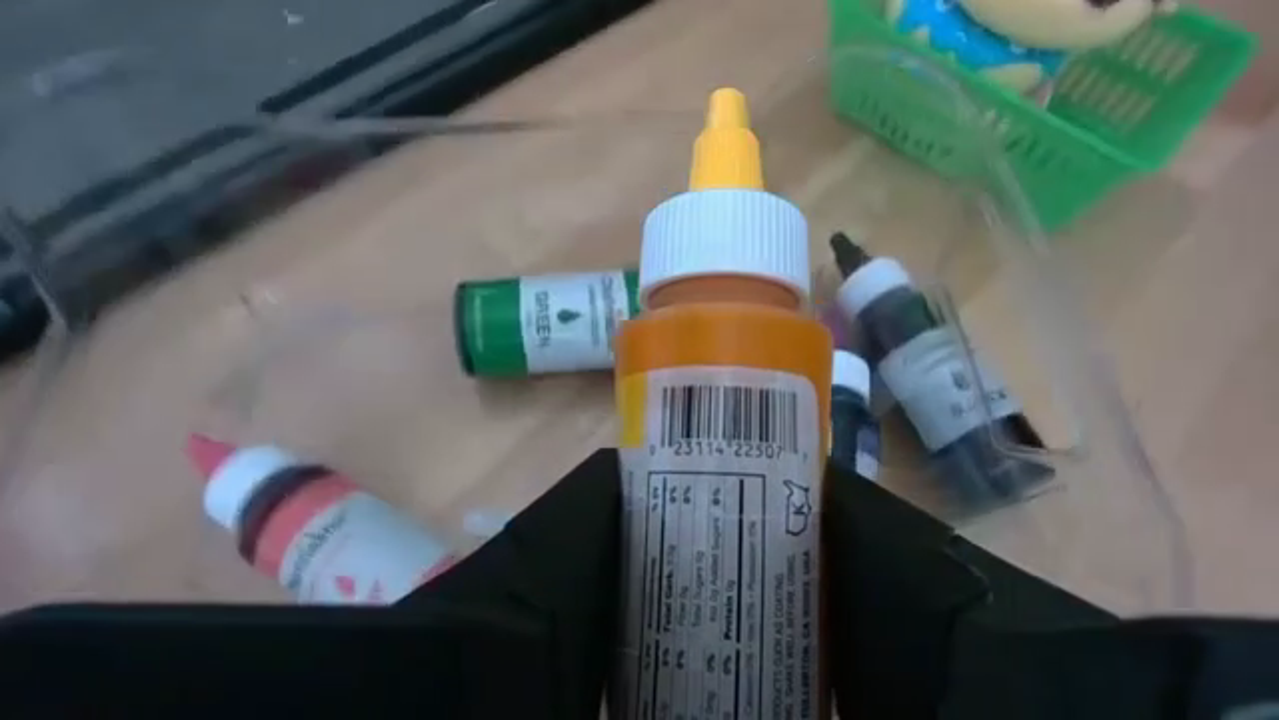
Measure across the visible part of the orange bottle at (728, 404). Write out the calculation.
Real span ≈ 2.9 cm
Opposite edges: (619, 403), (827, 405)
Apparent span = √((827 − 619)² + (405 − 403)²) = 208 px
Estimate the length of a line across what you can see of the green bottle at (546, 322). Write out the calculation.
Real span ≈ 3.4 cm
Opposite edges: (543, 277), (551, 373)
Apparent span = √((551 − 543)² + (373 − 277)²) = 96 px
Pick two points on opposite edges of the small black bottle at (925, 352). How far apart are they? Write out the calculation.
Real span ≈ 10.7 cm
Opposite edges: (864, 250), (1014, 499)
Apparent span = √((1014 − 864)² + (499 − 250)²) = 291 px
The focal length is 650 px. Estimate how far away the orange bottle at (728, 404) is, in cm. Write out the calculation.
Distance from the camera = focal length × real span ÷ apparent span = 650 × 2.9 ÷ 208 = 9.1 cm
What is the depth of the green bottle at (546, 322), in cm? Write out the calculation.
Distance from the camera = focal length × real span ÷ apparent span = 650 × 3.4 ÷ 96 = 23.0 cm
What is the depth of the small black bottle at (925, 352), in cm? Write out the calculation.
Distance from the camera = focal length × real span ÷ apparent span = 650 × 10.7 ÷ 291 = 23.9 cm
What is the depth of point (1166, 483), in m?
0.237
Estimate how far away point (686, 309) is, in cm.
8.7
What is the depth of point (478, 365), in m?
0.226
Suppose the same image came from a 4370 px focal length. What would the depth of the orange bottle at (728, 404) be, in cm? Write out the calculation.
Distance from the camera = focal length × real span ÷ apparent span = 4370 × 2.9 ÷ 208 = 60.9 cm
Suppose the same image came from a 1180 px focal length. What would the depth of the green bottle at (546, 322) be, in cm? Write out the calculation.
Distance from the camera = focal length × real span ÷ apparent span = 1180 × 3.4 ÷ 96 = 41.8 cm
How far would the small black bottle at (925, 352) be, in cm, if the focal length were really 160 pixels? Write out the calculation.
Distance from the camera = focal length × real span ÷ apparent span = 160 × 10.7 ÷ 291 = 5.9 cm
